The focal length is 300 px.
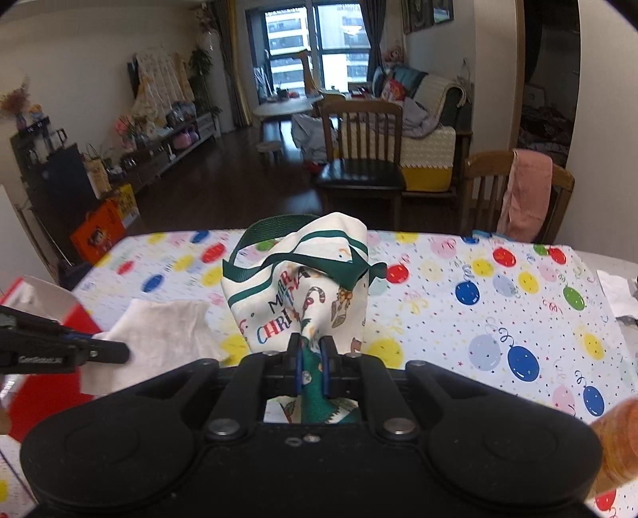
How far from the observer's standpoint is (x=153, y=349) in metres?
0.224

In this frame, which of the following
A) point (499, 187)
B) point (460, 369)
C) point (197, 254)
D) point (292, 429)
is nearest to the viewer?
point (292, 429)

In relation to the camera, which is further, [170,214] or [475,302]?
[170,214]

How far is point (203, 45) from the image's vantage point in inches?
126.01

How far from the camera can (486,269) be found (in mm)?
395

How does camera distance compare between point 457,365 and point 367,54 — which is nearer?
point 457,365

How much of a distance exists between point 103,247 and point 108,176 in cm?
75.9

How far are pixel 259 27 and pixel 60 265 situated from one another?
4332mm

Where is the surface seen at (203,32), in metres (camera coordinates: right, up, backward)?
(-1.615, 3.531, -3.096)

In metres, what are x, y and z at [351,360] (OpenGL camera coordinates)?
(0.015, -0.033, -0.108)

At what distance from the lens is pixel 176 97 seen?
2967 millimetres

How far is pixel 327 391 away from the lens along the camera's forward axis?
10.2cm

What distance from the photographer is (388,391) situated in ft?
0.257

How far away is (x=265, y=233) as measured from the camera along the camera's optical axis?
250 millimetres

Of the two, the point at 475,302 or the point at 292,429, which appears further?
the point at 475,302

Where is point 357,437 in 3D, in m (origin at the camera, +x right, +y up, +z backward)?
(0.010, -0.036, -0.058)

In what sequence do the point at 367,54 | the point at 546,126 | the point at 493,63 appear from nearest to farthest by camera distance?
the point at 493,63 → the point at 546,126 → the point at 367,54

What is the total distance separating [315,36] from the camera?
3.464m

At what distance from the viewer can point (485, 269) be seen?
0.395 m

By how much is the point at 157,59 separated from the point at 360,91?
2.675m

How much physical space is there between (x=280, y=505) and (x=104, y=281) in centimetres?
59.0

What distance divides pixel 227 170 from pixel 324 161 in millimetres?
1114

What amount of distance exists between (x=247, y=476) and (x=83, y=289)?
618 mm
